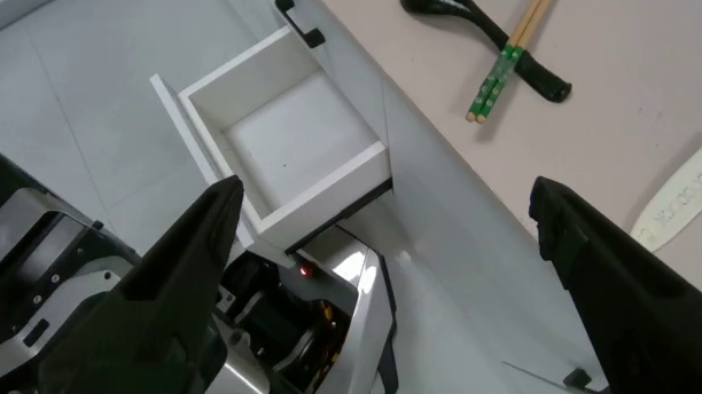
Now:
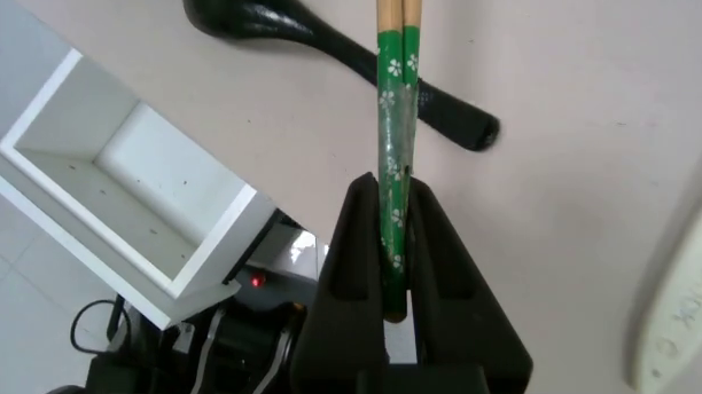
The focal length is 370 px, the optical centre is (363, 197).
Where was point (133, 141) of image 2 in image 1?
[258, 126]
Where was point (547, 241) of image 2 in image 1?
[578, 160]
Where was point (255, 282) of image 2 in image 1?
[302, 271]
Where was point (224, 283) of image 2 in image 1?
[286, 252]
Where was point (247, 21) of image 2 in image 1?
[433, 3]
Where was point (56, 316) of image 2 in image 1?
hidden
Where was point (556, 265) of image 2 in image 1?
[582, 176]
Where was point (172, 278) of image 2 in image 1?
[261, 218]
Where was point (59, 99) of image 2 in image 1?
[231, 75]
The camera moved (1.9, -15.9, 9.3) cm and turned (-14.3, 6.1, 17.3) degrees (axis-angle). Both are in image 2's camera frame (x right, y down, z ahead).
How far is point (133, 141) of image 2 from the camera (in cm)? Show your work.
In image 1: (258, 126)
Lens distortion: small
Without the rotation = (258, 126) rotated by (14.3, -6.1, -17.3) degrees = (171, 66)
Disparity in y = 66 - 141 = -75 px
Pixels from centre = 66 - 197 = -131 px
Depth = (focal length × move down - pixels from centre × move ahead) / disparity = (370 × (-15.9) - (-131) × 9.3) / (-75) = (-5883 - (-1218.3)) / (-75) = -4664.7 / (-75) = 62.2 cm
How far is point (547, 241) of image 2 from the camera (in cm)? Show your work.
In image 1: (578, 160)
Lens distortion: small
Without the rotation = (578, 160) rotated by (14.3, -6.1, -17.3) degrees = (508, 8)
Disparity in y = 8 - 241 = -233 px
Pixels from centre = 8 - 197 = -189 px
Depth = (focal length × move down - pixels from centre × move ahead) / disparity = (370 × (-15.9) - (-189) × 9.3) / (-233) = (-5883 - (-1757.7)) / (-233) = -4125.3 / (-233) = 17.7 cm
